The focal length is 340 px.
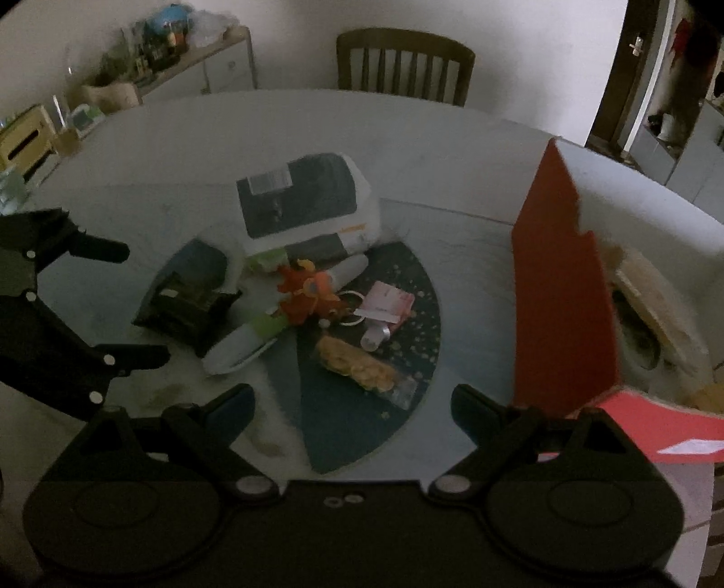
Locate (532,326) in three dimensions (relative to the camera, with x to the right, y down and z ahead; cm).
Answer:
(11.7, 1.1, 20.2)

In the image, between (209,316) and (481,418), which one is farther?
(209,316)

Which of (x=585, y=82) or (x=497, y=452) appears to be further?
(x=585, y=82)

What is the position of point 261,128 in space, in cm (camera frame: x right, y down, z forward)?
(-13.4, -25.7, 41.3)

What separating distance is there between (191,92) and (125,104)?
23.2 centimetres

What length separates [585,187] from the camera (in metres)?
0.227

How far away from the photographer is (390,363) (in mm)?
223

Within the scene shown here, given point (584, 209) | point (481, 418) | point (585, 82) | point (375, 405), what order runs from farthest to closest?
point (585, 82) > point (584, 209) > point (375, 405) > point (481, 418)

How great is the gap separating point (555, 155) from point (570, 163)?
36 mm

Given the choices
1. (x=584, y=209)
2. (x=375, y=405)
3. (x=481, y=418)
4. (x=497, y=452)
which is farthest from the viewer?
(x=584, y=209)

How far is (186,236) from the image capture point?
292mm

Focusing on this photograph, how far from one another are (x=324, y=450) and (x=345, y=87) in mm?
1165

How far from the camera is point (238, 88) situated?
949 millimetres

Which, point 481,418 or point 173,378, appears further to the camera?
point 173,378

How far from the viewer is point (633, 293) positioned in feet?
0.584

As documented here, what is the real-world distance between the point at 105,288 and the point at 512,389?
1.178ft

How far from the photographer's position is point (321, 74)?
1.003 m

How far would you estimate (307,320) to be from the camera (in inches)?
9.42

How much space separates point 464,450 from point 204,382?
0.177 m

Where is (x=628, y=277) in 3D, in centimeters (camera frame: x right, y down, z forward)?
(19.1, -2.3, 17.9)

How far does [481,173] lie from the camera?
352 mm

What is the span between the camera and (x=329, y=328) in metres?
0.233

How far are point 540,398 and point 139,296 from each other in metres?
0.313
